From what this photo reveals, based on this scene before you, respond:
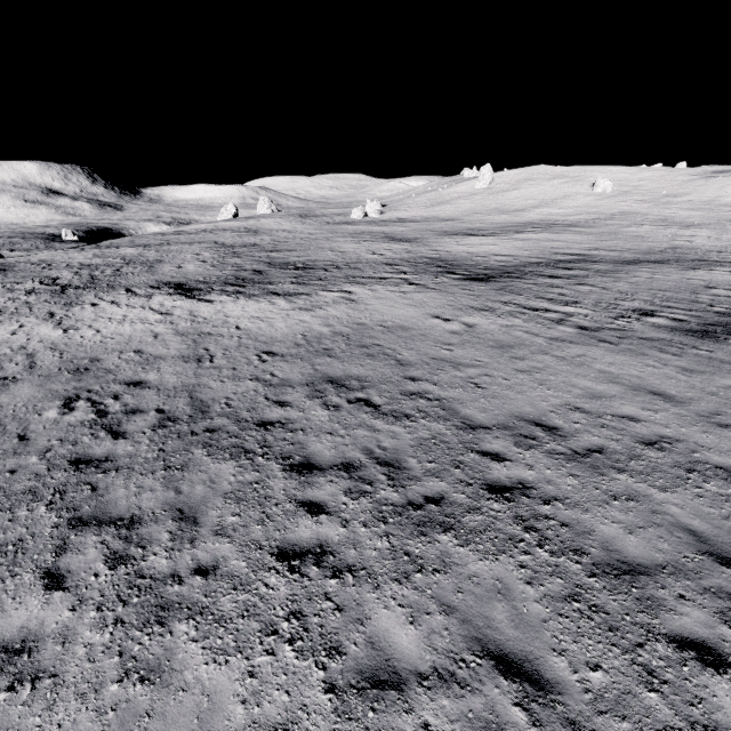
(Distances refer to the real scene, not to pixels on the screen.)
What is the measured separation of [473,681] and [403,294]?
1904 centimetres

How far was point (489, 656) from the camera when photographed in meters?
4.65

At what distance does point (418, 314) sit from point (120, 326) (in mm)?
14335

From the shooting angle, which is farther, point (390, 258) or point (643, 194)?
point (643, 194)

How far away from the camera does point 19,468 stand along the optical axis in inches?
323

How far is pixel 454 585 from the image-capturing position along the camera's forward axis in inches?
217

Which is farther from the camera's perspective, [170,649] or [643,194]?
[643,194]

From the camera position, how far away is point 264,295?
2231cm

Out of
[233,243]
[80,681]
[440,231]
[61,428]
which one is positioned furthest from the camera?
[440,231]

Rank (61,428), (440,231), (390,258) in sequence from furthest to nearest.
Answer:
(440,231), (390,258), (61,428)

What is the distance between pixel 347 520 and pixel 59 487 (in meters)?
6.15

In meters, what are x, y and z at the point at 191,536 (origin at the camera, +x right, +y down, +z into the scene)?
(-3.07, 3.01, 6.43)

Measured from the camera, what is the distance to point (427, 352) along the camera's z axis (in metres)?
13.6

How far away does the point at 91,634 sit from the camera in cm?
501

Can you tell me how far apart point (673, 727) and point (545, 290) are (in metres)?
20.7

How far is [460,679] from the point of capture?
444 cm

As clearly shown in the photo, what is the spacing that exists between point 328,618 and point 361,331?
11848 mm

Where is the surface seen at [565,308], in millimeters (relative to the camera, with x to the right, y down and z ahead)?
(9915, -2796, 18078)

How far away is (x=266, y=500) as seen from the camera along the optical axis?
23.4 feet

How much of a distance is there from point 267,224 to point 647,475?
70.7 meters

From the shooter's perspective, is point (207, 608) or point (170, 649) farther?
point (207, 608)

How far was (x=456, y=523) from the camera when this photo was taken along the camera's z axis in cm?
653

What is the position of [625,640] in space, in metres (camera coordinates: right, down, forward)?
(3.39, 3.59, 4.77)
